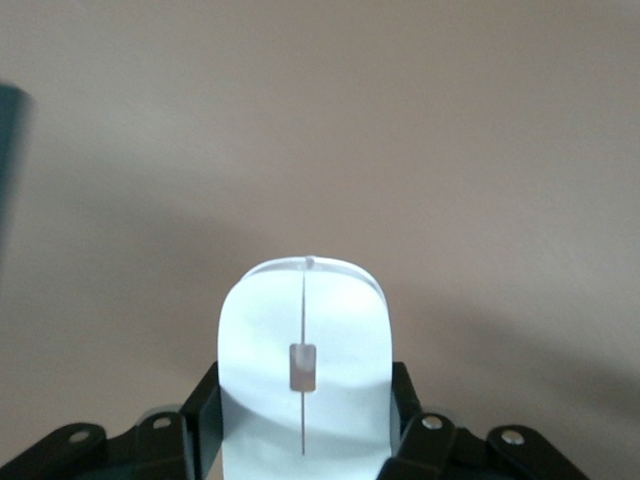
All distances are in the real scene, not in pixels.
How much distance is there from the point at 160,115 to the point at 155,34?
0.06 m

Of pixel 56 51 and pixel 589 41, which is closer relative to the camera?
pixel 589 41

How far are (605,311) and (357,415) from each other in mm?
228

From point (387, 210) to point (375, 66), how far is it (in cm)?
9.7

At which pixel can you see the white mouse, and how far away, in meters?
(305, 393), 0.134 meters

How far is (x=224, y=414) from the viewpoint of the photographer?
0.456ft

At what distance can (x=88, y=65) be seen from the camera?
0.30m

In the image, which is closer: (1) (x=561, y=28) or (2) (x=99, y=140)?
(1) (x=561, y=28)

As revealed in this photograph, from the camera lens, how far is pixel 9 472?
9.7cm

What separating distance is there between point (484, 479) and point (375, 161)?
21.6cm

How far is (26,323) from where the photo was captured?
31.2 centimetres

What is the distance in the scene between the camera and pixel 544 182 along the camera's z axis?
27.7 centimetres

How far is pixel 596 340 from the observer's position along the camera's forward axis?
277mm

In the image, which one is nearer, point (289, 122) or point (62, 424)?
point (289, 122)

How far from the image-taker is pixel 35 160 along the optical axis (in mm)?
308

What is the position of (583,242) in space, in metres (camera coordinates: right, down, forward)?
(0.175, 0.002, 0.276)

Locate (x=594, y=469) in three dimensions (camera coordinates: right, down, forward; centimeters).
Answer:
(18.5, 15.5, 28.0)

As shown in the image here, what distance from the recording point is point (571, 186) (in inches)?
10.84
